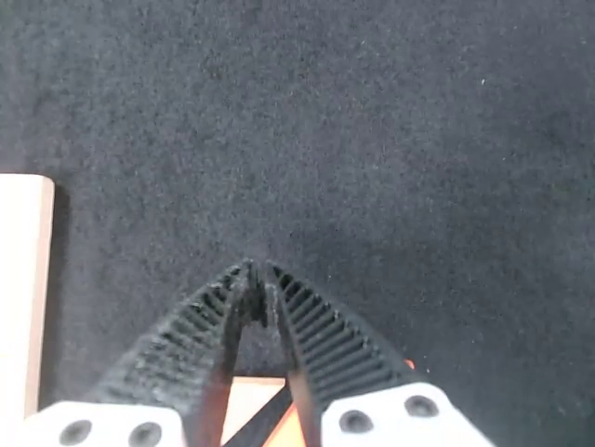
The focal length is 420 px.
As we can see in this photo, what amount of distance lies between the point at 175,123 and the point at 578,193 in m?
0.151

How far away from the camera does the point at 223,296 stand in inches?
4.38

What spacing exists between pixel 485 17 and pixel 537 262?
9.5 cm

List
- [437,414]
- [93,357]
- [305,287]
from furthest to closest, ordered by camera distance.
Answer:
1. [93,357]
2. [305,287]
3. [437,414]

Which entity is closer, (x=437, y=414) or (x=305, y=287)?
(x=437, y=414)

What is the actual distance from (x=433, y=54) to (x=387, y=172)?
5.0 cm

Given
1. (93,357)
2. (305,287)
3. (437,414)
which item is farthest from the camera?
(93,357)

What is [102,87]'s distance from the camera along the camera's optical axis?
158mm

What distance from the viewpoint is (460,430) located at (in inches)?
2.87

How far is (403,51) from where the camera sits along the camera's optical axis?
16.2cm

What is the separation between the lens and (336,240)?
0.498 ft

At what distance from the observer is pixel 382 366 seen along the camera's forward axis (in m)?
0.087

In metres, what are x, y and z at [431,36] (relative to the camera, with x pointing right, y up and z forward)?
(0.054, 0.069, 0.163)

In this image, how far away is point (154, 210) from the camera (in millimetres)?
152

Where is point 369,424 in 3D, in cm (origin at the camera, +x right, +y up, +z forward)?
(1.3, -3.6, 7.4)

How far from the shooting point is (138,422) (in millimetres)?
72

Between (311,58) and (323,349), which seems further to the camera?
(311,58)

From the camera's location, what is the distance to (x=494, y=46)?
0.163 meters

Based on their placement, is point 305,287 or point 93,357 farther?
point 93,357

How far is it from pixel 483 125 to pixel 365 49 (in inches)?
2.07

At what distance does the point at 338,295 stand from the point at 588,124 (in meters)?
0.114

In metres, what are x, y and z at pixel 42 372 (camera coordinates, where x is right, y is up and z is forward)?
(-0.085, -0.053, 0.144)

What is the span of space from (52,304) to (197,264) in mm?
52
